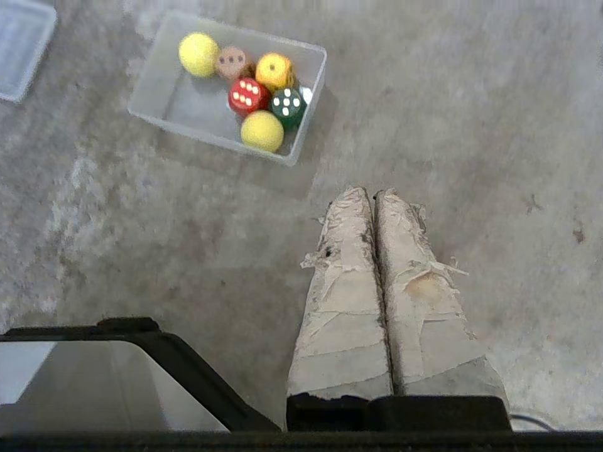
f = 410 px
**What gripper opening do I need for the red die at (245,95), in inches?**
2.4 inches

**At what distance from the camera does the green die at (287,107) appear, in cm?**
60.9 centimetres

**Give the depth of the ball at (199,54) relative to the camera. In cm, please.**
62.7 centimetres

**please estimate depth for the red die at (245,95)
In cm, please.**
61.7 centimetres

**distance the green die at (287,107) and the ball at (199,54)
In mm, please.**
167 millimetres

